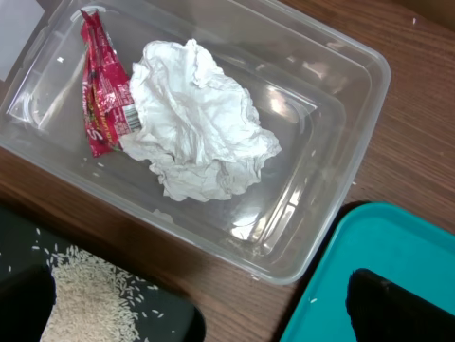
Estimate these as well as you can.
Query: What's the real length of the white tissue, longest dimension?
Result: 16.3 centimetres
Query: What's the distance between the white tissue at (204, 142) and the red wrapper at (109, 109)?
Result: 9.8 centimetres
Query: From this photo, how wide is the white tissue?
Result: 11.4 centimetres
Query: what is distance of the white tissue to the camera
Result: 28.7 centimetres
